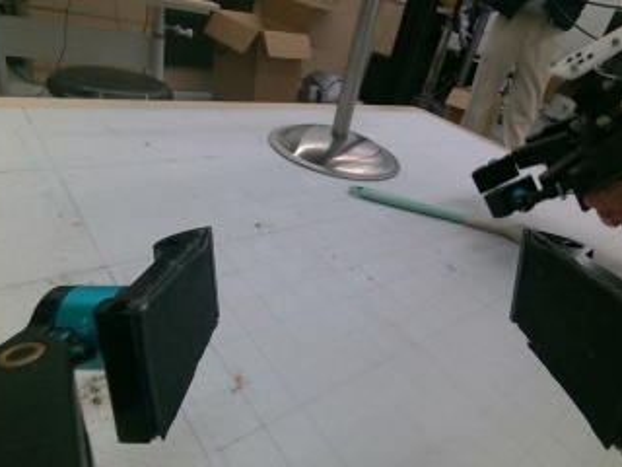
The estimated depth of point 267,290 from the camera is 25.0 centimeters.
The estimated depth of point 599,199 from the camera is 33.4 centimeters.
The estimated depth of point 426,263 from the camera is 31.1 centimeters.
The estimated depth of point 6,158 from the camera is 31.6 centimeters.
The estimated depth of point 70,425 from the camera is 4.8 centimeters.
The estimated depth of point 446,345 from the camera is 24.0 centimeters.
